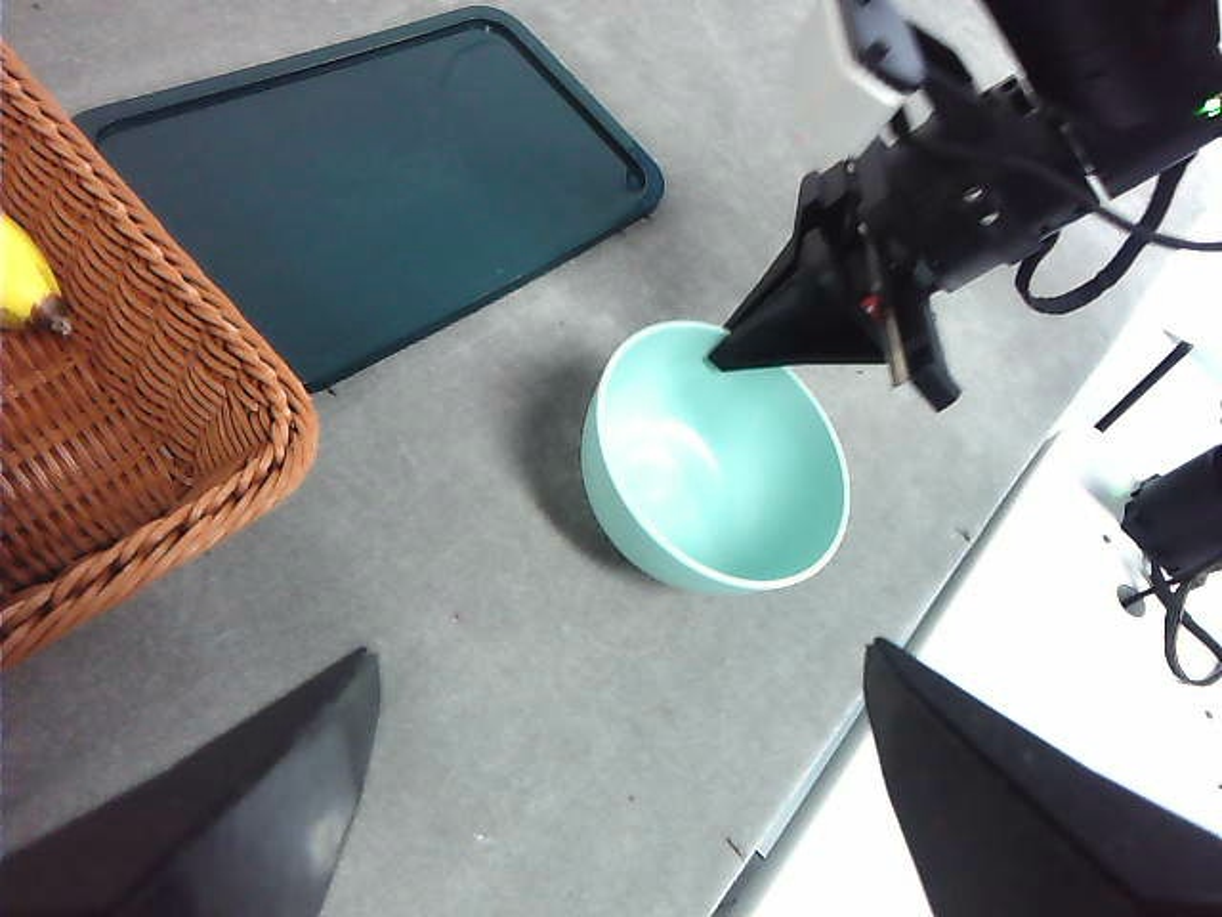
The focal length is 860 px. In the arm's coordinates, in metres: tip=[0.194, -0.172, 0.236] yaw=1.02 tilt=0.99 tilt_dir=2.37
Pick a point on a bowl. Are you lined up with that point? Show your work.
Bowl: pixel (716, 461)
Going straight down, the gripper lands at: (430, 890)
Gap right in the picture ≈ 0.112 m
Gap up in the picture ≈ 0.187 m
Picture right, in the arm's axes = (cos(yaw), sin(yaw)) = (cos(1.02), sin(1.02)) = (0.523, 0.852)
Picture up, in the arm's axes = (-sin(yaw), cos(yaw)) = (-0.852, 0.523)
Move = gap right × picture right + gap up × picture up = 0.112 × (0.523, 0.852) + 0.187 × (-0.852, 0.523) = (-0.101, 0.193) m
New position = tip + move = (0.194, -0.172) + (-0.101, 0.193) = (0.093, 0.021) m
Distance to move = √((-0.101)² + 0.193²) = 0.218 m
Lined up (within 0.02 m)? 0.218 ≥ 0.02, so no
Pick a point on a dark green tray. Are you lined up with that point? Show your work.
Dark green tray: pixel (365, 182)
Going straight down, the gripper lands at: (430, 890)
Gap right in the picture ≈ -0.072 m
Gap up in the picture ≈ 0.307 m
Picture right, in the arm's axes = (cos(yaw), sin(yaw)) = (cos(1.02), sin(1.02)) = (0.523, 0.852)
Picture up, in the arm's axes = (-sin(yaw), cos(yaw)) = (-0.852, 0.523)
Move = gap right × picture right + gap up × picture up = -0.072 × (0.523, 0.852) + 0.307 × (-0.852, 0.523) = (-0.299, 0.099) m
New position = tip + move = (0.194, -0.172) + (-0.299, 0.099) = (-0.105, -0.073) m
Distance to move = √((-0.299)² + 0.099²) = 0.315 m
Lined up (within 0.02 m)? 0.315 ≥ 0.02, so no
